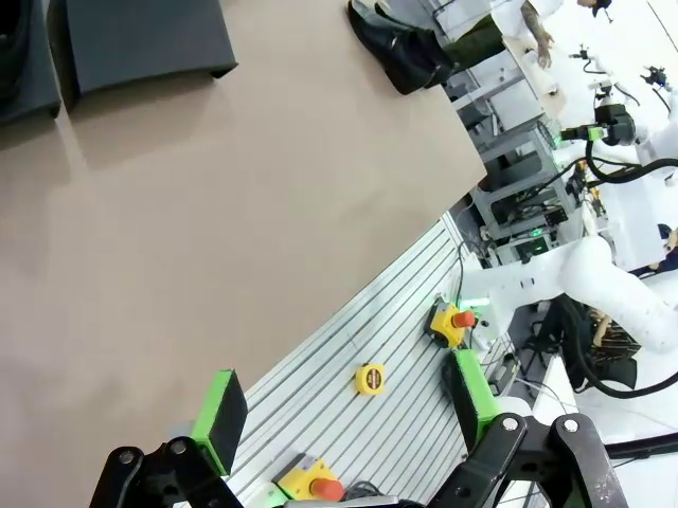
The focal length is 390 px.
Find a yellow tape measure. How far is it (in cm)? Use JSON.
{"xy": [370, 378], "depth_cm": 70.3}
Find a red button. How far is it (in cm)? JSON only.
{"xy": [467, 319], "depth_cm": 81.5}
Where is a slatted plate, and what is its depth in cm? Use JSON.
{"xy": [350, 349], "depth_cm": 71.2}
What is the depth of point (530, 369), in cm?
270.7
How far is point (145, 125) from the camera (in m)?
0.409
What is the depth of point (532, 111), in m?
3.348
